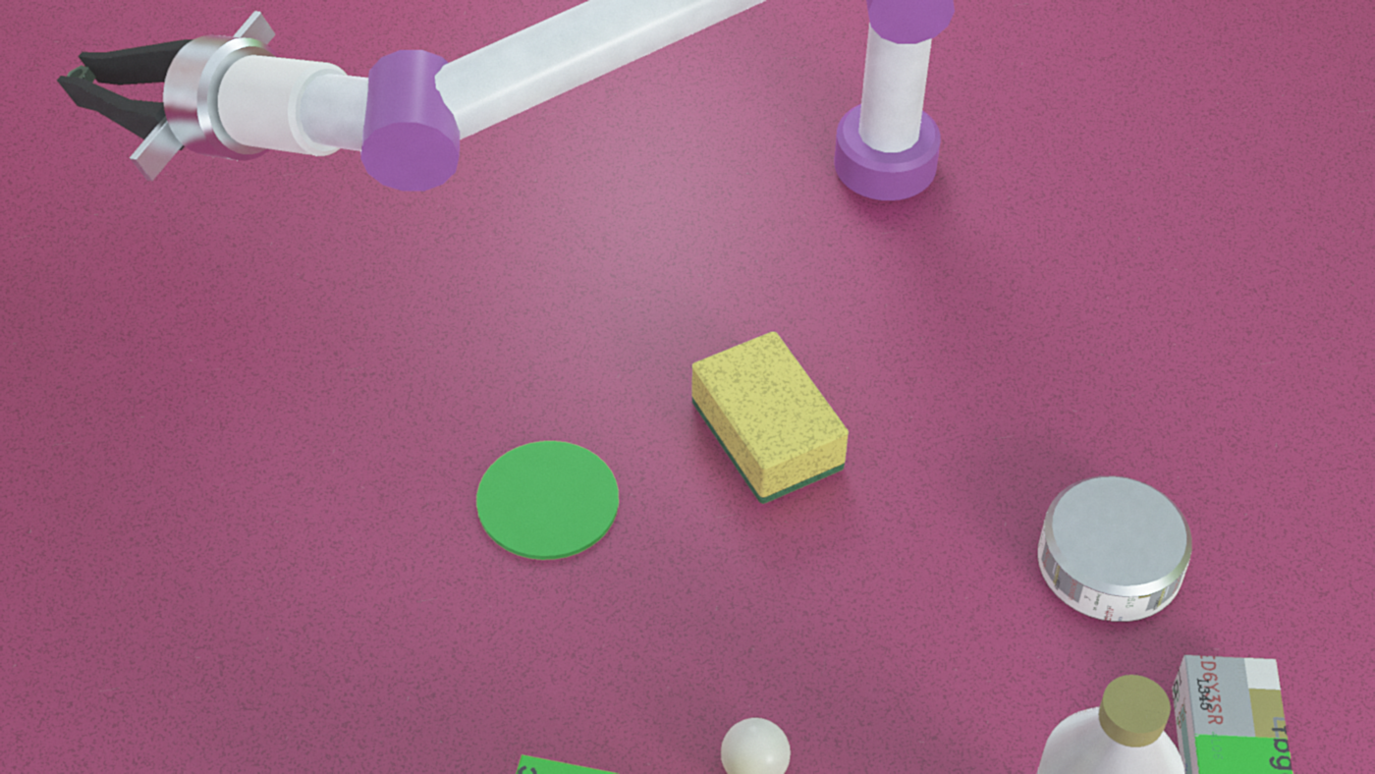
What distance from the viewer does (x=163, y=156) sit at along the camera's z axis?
1.224 meters

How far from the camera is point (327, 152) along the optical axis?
1.188 m

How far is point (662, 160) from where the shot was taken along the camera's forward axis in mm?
1413

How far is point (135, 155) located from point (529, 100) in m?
0.250

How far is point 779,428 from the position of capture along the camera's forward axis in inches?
47.91

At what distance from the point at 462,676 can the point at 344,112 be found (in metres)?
0.325

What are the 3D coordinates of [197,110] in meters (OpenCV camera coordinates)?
(-0.288, -0.162, 1.196)

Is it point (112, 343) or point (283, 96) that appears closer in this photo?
point (283, 96)

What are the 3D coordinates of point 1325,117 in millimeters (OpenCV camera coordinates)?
(453, -191, 1445)

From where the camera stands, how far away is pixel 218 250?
1.356 meters

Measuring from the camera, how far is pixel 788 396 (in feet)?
4.044

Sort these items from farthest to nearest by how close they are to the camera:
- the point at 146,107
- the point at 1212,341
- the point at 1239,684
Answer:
1. the point at 1212,341
2. the point at 146,107
3. the point at 1239,684

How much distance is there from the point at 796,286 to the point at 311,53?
412mm

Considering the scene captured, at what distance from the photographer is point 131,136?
4.674ft

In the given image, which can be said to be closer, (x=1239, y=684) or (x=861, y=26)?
(x=1239, y=684)

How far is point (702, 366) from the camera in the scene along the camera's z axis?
1.247m

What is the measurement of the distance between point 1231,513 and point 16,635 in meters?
0.718
